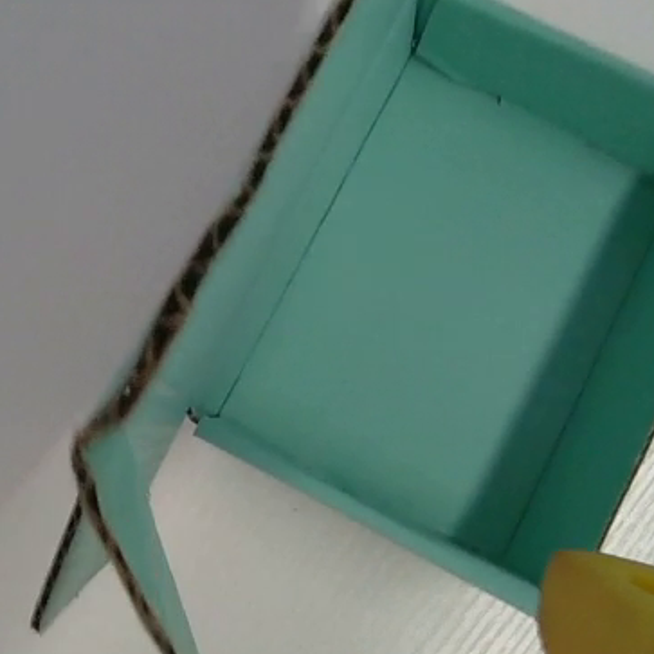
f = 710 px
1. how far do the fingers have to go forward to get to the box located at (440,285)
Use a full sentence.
Looking down the gripper's axis, the fingertips are behind the box located at (440,285) by 151 mm.
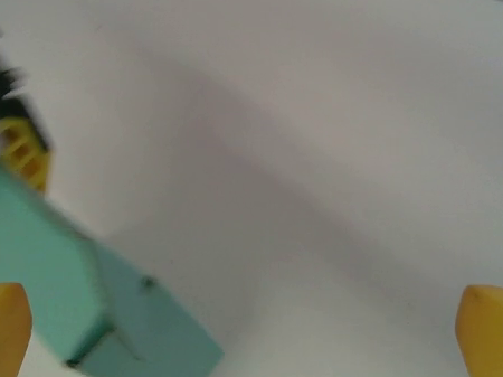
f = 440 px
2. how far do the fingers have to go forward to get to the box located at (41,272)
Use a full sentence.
Looking down the gripper's axis, the fingertips are behind the box located at (41,272) by 51 mm.
